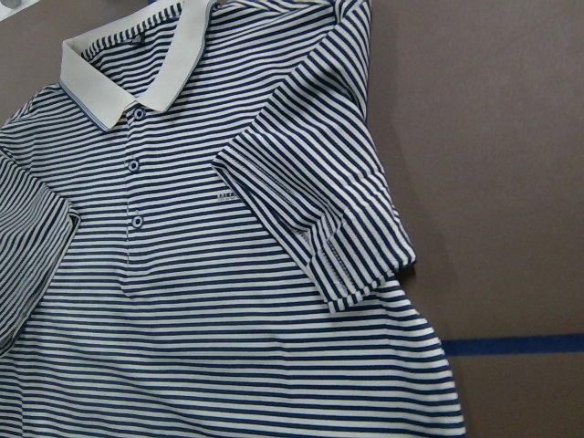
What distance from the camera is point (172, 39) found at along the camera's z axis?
1.255ft

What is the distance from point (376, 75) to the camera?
30.7cm

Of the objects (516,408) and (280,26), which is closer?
(516,408)

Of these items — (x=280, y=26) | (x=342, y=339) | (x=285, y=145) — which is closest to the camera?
(x=342, y=339)

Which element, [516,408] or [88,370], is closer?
[516,408]

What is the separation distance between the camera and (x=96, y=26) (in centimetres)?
43.9

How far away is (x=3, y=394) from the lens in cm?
39.9

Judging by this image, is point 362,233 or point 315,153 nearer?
point 362,233

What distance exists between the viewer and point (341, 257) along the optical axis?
0.270 m

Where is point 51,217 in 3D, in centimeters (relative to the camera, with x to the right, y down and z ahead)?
(-23.5, 0.0, 41.0)

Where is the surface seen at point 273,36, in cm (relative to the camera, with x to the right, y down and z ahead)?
(-1.6, -14.8, 34.3)

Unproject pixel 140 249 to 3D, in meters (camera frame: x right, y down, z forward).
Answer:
(-0.130, 0.027, 0.358)

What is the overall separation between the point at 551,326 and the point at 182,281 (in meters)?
0.255

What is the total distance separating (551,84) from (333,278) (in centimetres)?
18.0

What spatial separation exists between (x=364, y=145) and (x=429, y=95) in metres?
0.057

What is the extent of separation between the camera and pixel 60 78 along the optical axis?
42.4cm

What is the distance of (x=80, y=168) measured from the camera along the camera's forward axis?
1.349ft

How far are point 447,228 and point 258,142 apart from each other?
148 millimetres

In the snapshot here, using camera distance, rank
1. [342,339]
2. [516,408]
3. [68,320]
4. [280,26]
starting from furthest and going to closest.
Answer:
[68,320] > [280,26] > [342,339] > [516,408]

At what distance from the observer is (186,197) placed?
35.2cm

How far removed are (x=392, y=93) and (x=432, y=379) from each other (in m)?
0.191

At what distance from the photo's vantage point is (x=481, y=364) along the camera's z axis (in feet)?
0.812

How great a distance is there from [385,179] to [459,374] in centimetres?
13.1
